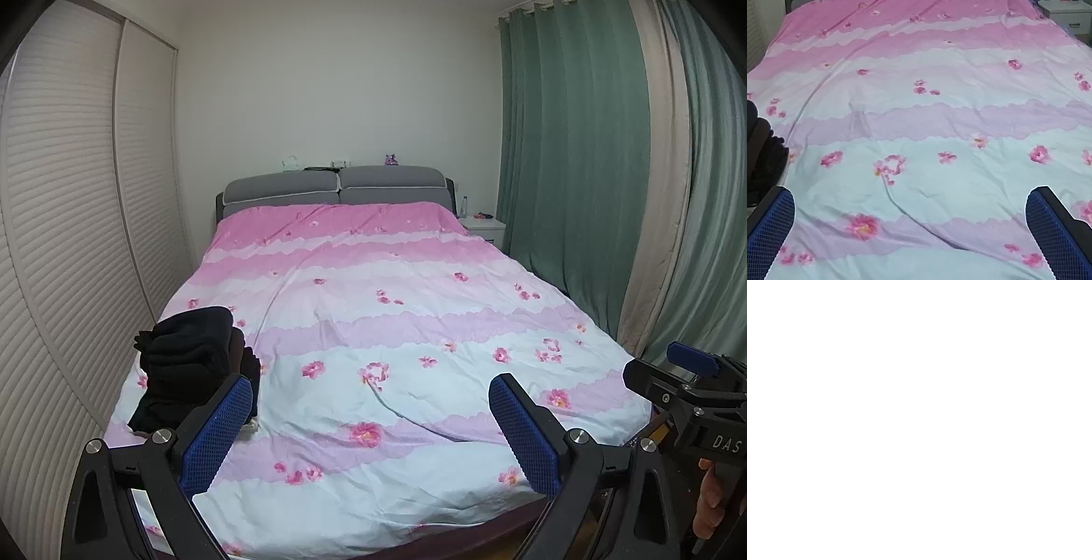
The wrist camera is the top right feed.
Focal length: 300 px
depth order point (973, 37) vs the white nightstand at (1066, 10) - farther	white nightstand at (1066, 10)
point (819, 189) compared to point (969, 258), nearer	point (969, 258)
camera-to-point (779, 25) distance (metres)	2.3
d(the white nightstand at (1066, 10), point (819, 189)) (metres)	2.3
nearer to lens (point (1088, 69) / point (989, 29))	point (1088, 69)
point (1088, 69) distance from point (779, 25) (metres)	2.5
point (961, 49) camera depth (metres)	1.2
line length point (989, 29) to point (961, 49) (metres)	0.3
